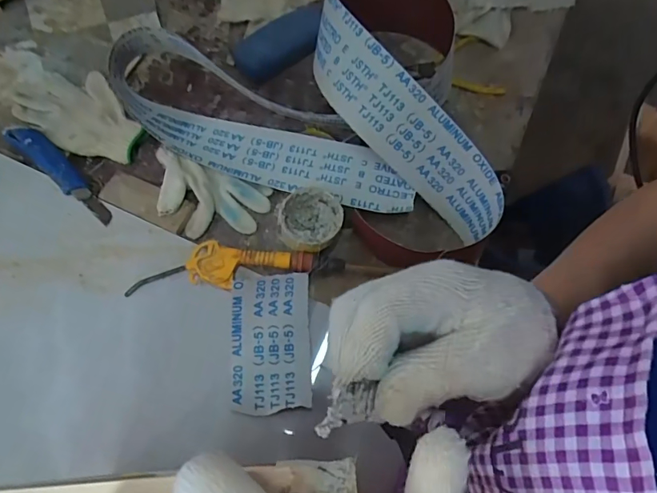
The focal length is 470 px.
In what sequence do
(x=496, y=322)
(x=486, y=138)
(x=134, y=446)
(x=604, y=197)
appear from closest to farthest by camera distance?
1. (x=496, y=322)
2. (x=134, y=446)
3. (x=486, y=138)
4. (x=604, y=197)

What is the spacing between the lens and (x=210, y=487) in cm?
15.7

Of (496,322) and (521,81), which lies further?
(521,81)

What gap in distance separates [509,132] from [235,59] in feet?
1.410

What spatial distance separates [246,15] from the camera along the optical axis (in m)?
0.742

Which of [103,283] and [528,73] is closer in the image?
[103,283]

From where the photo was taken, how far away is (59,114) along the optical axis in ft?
2.150

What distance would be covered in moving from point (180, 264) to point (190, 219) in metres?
0.069

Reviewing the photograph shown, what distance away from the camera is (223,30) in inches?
29.61

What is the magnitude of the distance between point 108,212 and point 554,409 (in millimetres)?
573

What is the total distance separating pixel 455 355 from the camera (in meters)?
0.223

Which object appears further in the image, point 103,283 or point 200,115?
point 200,115

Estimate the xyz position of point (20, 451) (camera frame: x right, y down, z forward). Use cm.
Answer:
(-32.9, 21.9, 50.7)

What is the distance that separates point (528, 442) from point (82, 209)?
1.936ft

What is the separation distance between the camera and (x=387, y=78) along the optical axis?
0.583 metres

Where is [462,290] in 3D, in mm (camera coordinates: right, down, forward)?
(66, 22, 235)

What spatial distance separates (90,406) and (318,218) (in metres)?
0.349

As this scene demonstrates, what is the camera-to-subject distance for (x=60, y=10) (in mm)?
738

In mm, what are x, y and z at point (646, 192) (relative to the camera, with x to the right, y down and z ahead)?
(239, -41, 357)

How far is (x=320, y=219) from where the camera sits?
0.621 meters

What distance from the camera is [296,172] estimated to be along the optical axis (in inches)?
25.59

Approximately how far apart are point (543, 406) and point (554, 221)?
118.1 centimetres

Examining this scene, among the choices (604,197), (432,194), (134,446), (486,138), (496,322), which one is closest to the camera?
(496,322)
